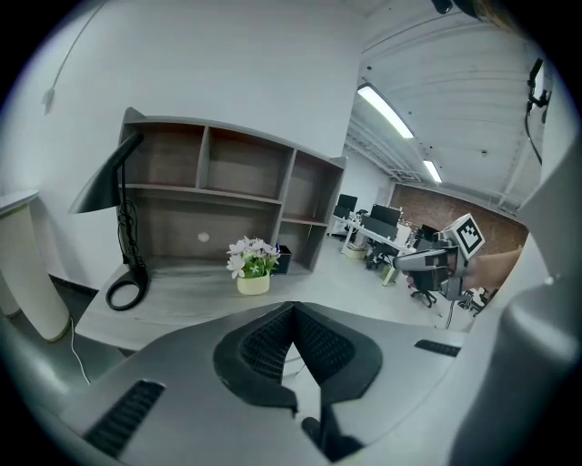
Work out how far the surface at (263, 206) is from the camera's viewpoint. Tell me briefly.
Approximately 613 mm.
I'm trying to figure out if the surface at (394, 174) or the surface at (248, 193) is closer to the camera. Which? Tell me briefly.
Looks like the surface at (248, 193).
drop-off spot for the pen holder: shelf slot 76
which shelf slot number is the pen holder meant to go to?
it's meant to go to shelf slot 76.
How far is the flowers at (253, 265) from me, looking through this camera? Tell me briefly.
It's roughly 455 mm from the lens.
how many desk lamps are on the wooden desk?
just one
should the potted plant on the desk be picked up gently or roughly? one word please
gently
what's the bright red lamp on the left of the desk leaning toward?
the lamp is black, not red
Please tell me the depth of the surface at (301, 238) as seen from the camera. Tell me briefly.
Estimated at 791 mm.
